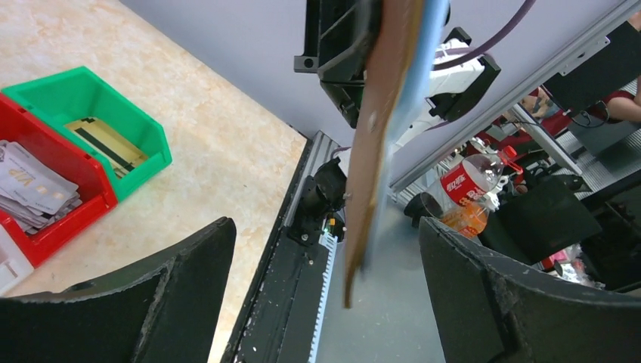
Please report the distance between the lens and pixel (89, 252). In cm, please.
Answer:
42.0 centimeters
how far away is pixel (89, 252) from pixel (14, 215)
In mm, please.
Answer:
88 millimeters
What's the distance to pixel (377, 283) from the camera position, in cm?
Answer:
72.8 centimeters
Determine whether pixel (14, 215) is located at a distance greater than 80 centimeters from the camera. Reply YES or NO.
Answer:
NO
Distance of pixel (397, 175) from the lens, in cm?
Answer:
99.9 centimeters
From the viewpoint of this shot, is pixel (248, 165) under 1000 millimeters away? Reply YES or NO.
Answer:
YES
